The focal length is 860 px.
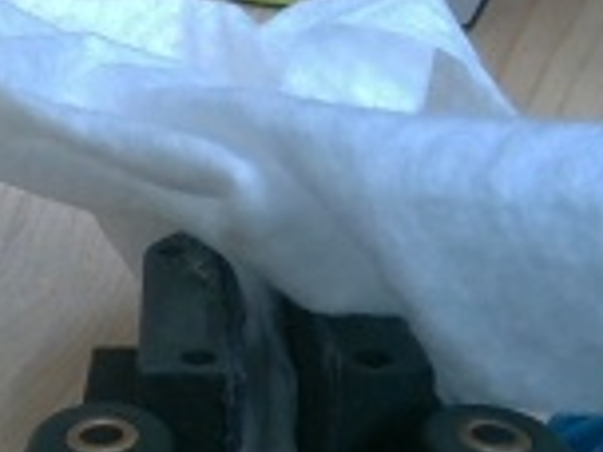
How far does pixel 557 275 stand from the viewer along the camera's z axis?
0.083 metres

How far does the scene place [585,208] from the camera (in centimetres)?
8.0

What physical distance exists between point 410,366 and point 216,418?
1.8cm

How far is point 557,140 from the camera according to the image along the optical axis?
0.083 metres

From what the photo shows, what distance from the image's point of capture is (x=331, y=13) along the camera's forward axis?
111mm

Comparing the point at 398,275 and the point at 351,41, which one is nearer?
the point at 398,275

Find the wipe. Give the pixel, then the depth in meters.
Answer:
[434, 224], 0.084 meters

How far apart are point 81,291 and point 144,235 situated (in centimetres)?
5.3

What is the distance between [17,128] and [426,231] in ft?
0.150

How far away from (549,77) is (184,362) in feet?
0.486

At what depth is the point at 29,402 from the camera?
138 millimetres

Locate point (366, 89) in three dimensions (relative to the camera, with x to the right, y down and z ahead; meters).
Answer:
(0.007, -0.016, 0.106)

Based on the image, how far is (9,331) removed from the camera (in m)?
0.143

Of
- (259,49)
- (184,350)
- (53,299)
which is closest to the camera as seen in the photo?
(184,350)

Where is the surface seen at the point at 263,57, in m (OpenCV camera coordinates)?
(-0.005, -0.020, 0.105)

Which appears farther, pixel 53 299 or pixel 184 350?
pixel 53 299

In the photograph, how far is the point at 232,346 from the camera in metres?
0.084

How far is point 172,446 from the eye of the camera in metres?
0.070
